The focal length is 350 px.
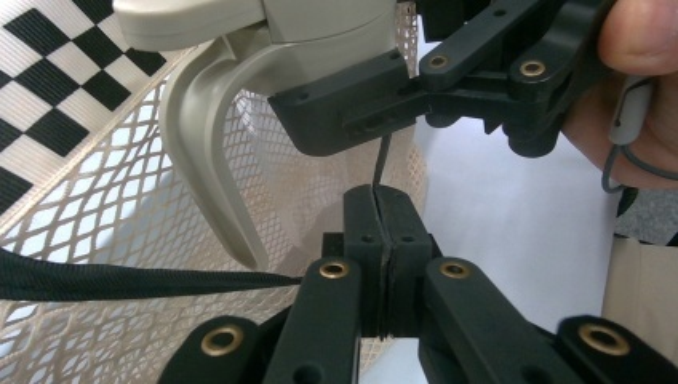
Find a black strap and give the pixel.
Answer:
[120,280]

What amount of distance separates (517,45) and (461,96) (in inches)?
1.16

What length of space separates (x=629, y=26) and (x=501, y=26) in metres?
0.041

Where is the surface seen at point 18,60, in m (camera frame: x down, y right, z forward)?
(-0.031, -0.075, 0.081)

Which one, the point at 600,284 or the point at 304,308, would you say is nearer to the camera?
the point at 304,308

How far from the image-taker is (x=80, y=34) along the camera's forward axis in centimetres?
9.0

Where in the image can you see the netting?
(120, 240)

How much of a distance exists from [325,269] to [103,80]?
0.255ft

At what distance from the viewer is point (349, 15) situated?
0.087m

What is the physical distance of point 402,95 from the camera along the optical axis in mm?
93

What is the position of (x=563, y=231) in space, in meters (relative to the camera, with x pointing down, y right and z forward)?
(0.031, 0.175, 0.266)

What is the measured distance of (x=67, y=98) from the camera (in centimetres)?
8.6

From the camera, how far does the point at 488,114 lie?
0.288 ft

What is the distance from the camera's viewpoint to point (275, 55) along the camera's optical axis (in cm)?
9.0

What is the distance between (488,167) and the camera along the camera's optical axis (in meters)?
0.306

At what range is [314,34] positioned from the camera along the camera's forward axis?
3.45 inches

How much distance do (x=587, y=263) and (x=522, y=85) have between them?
23.2 cm

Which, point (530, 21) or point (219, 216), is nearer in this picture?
point (530, 21)

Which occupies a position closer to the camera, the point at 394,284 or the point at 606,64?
the point at 394,284
